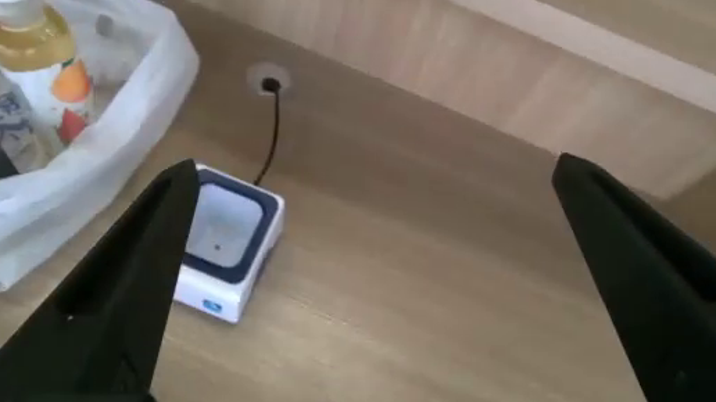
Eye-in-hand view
The distance from the surface at [518, 258] to the surface at [235, 29] is 46.2 centimetres.
Straight-line distance, the surface at [13, 232] to the surface at [418, 241]: 38.8 centimetres.
Of the two, the surface at [207, 81] and the surface at [13, 232], the one nearest the camera is the surface at [13, 232].
